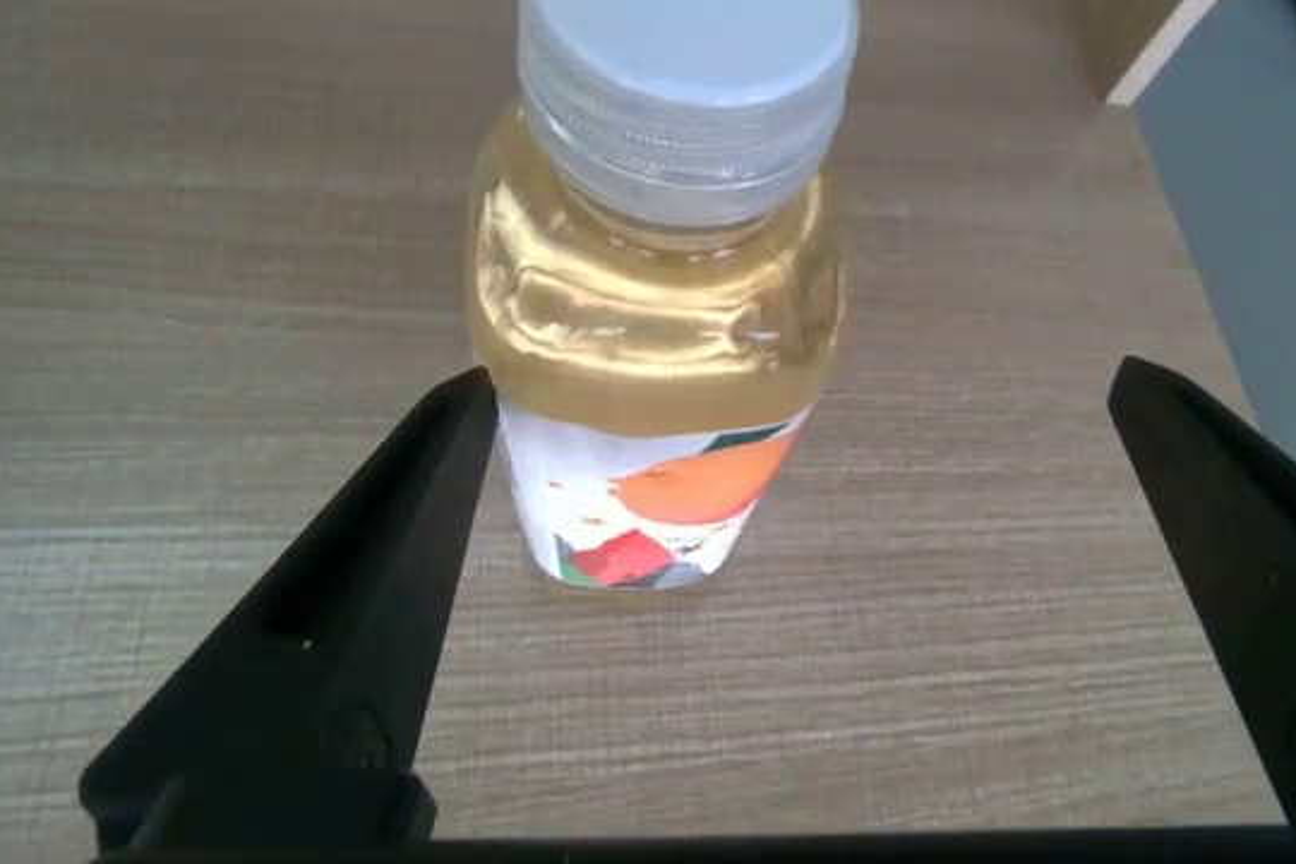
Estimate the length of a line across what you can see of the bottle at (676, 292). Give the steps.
True span ≈ 5.8 cm
Edge pixels: (468, 281), (842, 301)
Span in the image = √((842 − 468)² + (301 − 281)²) = 375 px
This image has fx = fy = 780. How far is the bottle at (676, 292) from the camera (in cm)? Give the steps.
Depth = focal length × true span ÷ span in the image = 780 × 5.8 ÷ 375 = 12.1 cm
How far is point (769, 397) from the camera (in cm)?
12.4
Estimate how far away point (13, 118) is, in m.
0.262
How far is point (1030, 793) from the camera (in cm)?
24.6
